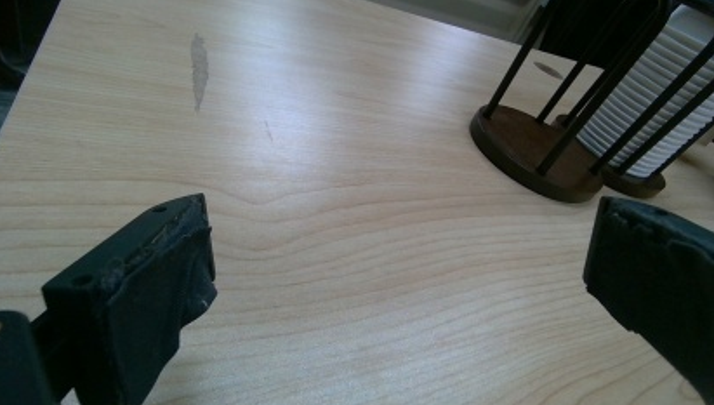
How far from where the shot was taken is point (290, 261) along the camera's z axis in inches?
5.82

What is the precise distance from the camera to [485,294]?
0.559ft

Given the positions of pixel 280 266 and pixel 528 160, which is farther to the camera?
pixel 528 160

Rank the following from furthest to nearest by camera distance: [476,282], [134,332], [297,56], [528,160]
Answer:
[297,56] > [528,160] > [476,282] > [134,332]

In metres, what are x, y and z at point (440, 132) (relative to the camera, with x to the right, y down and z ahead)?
(0.061, -0.050, 0.273)

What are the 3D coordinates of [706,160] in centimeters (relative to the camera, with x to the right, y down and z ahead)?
(45.7, -5.4, 48.6)

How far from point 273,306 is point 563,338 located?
0.129 m

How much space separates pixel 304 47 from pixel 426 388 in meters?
0.262

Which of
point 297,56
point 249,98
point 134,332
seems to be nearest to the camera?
point 134,332

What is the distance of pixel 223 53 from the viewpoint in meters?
0.250

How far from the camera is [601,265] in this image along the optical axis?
0.083 meters

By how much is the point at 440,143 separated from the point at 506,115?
87 mm

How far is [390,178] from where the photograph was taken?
0.690ft

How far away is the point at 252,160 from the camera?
0.601 feet

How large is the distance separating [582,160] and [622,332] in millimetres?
158

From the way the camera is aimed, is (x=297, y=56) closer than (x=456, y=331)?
No

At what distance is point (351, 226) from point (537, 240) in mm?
115

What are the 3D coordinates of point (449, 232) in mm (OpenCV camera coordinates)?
(48, 15, 194)

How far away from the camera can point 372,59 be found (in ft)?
1.087

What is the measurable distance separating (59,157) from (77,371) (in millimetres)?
124

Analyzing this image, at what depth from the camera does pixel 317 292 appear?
0.465 ft

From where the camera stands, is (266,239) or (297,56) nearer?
(266,239)

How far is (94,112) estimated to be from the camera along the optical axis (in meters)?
0.170
